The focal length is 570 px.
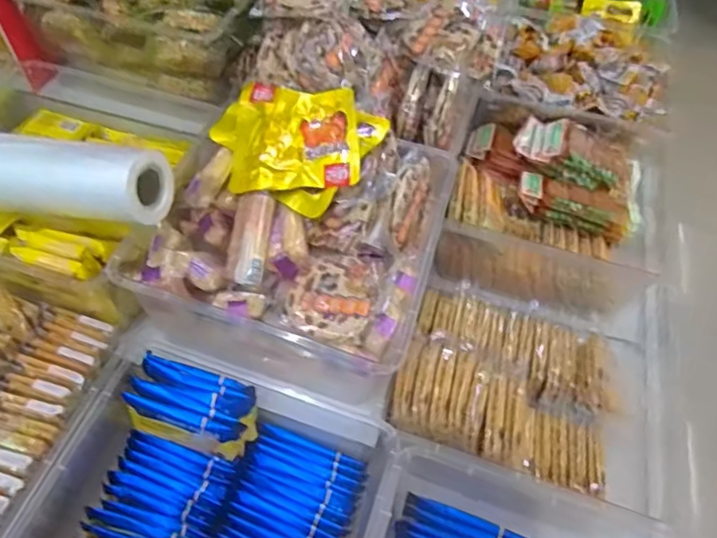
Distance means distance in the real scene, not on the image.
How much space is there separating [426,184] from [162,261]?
0.292 metres

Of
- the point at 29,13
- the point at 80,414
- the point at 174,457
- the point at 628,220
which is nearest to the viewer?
the point at 80,414

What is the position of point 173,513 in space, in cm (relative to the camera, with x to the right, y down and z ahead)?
(-18.7, 24.6, 57.4)

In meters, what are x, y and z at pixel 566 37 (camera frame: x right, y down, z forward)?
(0.342, -0.381, 0.955)

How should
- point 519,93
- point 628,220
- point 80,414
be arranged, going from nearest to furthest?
point 80,414 < point 628,220 < point 519,93

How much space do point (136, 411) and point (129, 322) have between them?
0.392 ft

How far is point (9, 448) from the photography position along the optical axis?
51.4 cm

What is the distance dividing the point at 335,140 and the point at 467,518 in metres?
0.413

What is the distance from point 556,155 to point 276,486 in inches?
23.53

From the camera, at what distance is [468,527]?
59.6cm

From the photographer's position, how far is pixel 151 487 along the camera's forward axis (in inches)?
23.20

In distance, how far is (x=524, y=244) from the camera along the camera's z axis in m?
0.790

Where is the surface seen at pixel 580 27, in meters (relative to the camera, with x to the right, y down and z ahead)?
(0.380, -0.415, 0.999)

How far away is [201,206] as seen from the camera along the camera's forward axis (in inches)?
23.89

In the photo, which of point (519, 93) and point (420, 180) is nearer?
point (420, 180)

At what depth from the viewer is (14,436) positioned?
0.520m

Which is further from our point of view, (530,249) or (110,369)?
(530,249)

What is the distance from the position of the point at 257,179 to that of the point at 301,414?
0.846 feet

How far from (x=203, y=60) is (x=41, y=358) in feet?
1.289

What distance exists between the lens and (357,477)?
2.011 ft

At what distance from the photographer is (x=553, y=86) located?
3.003 feet

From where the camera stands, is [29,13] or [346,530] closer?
[346,530]

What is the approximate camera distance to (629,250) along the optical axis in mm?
889
